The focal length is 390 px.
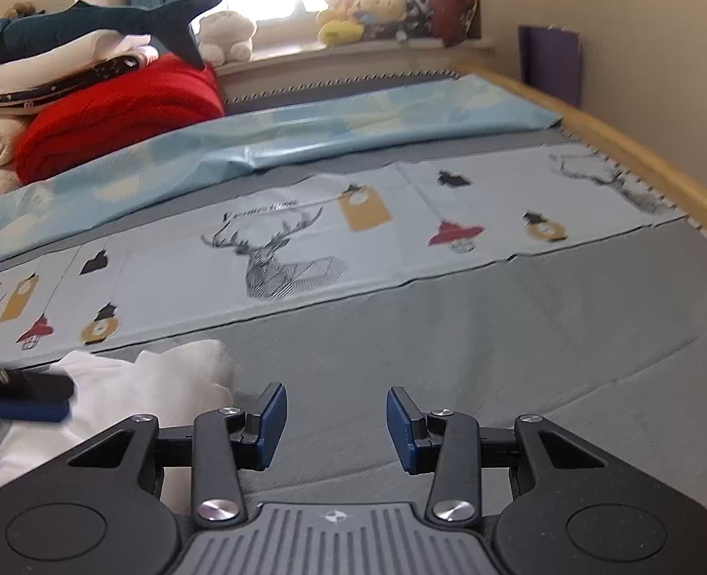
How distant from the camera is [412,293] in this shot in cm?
44.0

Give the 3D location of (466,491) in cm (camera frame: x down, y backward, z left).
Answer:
(3.5, -6.2, -2.0)

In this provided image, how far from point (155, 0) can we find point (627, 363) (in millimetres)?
2166

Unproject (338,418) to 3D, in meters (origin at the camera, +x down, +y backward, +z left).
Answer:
(0.110, -0.327, 0.013)

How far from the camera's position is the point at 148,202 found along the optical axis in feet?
2.357

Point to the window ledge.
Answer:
[292, 55]

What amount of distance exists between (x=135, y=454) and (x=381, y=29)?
1.605 meters

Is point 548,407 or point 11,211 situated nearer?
point 548,407

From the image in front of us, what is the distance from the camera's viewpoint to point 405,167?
0.696 m

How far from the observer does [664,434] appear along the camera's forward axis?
26.0cm

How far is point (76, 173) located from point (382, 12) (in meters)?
1.184

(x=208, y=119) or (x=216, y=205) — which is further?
(x=208, y=119)

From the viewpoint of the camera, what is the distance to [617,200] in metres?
0.557

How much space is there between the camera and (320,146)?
2.504 feet

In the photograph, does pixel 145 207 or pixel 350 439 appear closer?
pixel 350 439

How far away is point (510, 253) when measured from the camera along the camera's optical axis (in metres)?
0.477

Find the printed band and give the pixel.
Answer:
[287,240]

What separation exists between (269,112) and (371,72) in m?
0.633

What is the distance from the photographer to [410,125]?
2.692 ft
